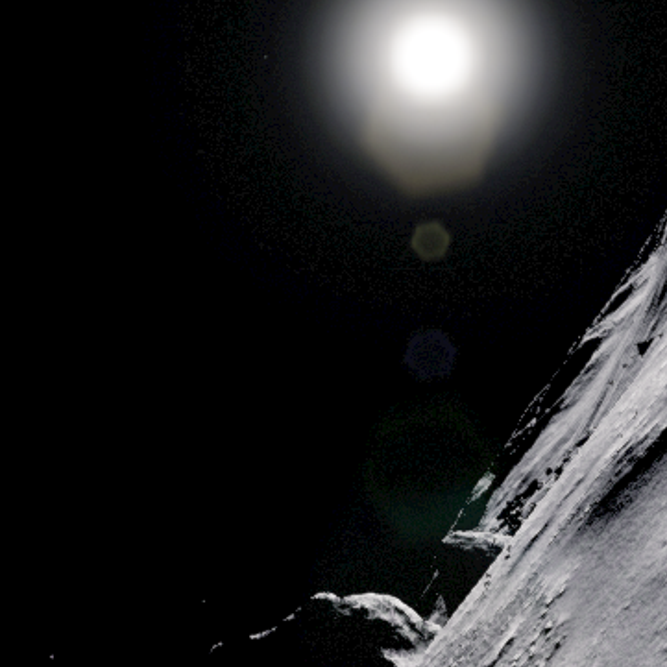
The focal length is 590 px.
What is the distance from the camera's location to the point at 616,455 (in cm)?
296

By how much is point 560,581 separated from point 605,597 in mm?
607

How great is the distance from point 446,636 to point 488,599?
28.7 inches

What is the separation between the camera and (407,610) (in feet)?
27.2

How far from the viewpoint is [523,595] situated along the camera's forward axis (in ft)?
9.02

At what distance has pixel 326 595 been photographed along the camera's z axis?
8.30 m

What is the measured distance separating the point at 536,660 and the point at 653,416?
1.38 metres

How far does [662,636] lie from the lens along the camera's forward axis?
1.28 metres

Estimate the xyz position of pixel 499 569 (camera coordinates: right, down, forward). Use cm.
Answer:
(114, 157, 393)

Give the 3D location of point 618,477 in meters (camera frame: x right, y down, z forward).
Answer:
(1.29, 0.65, 2.53)

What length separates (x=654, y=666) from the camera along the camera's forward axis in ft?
4.03

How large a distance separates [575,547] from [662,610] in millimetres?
1145

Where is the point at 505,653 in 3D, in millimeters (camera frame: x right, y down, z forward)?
(719, 1289, 2411)

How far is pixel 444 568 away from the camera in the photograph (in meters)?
9.68

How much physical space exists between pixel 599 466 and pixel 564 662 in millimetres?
1689

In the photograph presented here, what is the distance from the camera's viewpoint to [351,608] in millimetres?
8054

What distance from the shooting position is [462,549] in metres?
9.68
